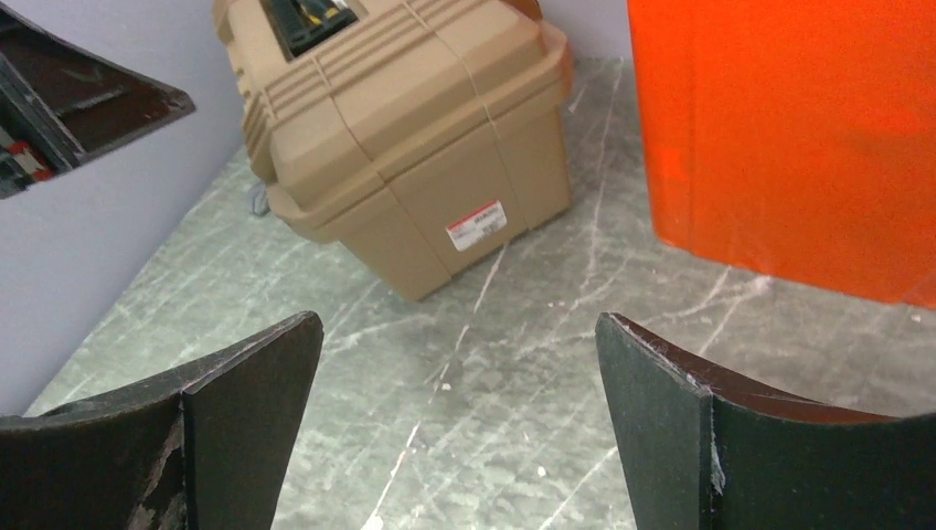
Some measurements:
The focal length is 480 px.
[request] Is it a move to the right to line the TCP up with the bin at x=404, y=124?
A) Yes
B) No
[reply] B) No
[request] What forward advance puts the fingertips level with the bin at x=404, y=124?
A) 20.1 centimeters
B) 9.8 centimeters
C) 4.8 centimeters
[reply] A) 20.1 centimeters
